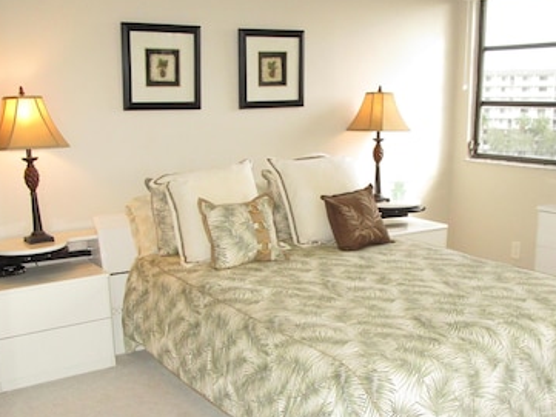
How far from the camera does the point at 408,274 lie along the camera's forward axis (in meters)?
3.35

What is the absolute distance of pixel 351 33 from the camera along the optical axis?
16.4 feet

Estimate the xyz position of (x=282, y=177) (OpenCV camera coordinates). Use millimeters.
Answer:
(27, -176, 4063)

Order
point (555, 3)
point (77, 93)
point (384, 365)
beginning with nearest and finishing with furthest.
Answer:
point (384, 365) → point (77, 93) → point (555, 3)

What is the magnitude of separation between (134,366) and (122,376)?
0.45ft

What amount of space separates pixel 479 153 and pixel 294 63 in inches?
67.9

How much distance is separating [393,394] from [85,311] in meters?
1.99

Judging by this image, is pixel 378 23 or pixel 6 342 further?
pixel 378 23

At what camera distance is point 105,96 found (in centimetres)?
414

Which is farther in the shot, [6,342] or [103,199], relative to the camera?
[103,199]

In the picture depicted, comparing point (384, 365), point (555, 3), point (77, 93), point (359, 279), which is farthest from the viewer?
point (555, 3)

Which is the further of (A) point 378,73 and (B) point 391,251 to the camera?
(A) point 378,73

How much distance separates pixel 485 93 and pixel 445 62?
0.39 meters

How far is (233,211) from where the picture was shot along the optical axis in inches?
143

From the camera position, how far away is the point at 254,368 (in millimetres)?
2665

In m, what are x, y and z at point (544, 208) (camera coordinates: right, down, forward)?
(1.67, 0.00, 4.36)

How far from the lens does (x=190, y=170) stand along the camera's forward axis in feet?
14.7

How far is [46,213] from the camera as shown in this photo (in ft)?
13.3

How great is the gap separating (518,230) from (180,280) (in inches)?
113

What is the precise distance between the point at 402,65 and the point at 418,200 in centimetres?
105

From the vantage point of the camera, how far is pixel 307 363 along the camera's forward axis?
95.5 inches

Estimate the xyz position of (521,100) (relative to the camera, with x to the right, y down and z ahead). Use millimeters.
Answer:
(1780, -784, 5147)

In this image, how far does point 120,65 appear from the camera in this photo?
4167 millimetres
